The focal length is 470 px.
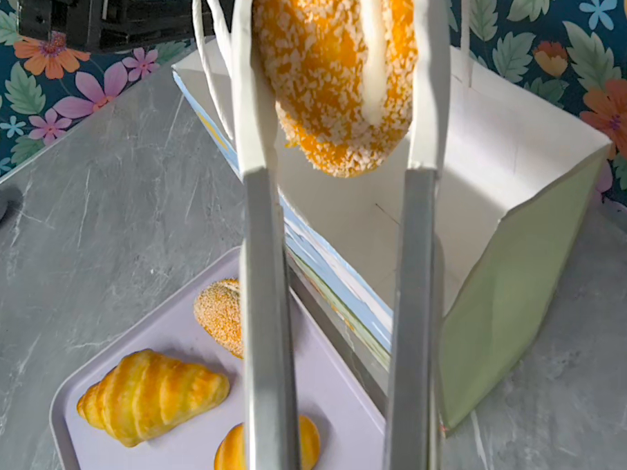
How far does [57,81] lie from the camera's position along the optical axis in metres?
0.74

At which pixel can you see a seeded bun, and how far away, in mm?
(324, 0), 116 mm

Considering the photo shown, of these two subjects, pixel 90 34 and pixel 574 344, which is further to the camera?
pixel 574 344

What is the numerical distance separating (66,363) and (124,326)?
0.07 m

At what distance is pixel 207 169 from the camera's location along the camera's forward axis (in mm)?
610

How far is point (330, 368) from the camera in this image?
443 mm

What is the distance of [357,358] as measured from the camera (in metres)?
0.44

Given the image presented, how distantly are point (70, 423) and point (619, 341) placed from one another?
0.53 m

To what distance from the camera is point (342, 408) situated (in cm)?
42.3

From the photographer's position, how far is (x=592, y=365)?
38.6 centimetres

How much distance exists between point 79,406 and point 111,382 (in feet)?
0.18

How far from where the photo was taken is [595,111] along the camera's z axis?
0.42m

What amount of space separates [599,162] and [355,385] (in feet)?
0.94

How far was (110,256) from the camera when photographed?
58.5 centimetres

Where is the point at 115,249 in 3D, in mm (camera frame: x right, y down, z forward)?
(-242, 17, 588)

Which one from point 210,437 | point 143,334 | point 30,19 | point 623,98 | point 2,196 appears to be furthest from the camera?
point 2,196

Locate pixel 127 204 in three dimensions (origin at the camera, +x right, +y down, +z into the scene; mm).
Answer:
(-239, -38, 618)

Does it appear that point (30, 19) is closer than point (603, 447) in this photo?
Yes
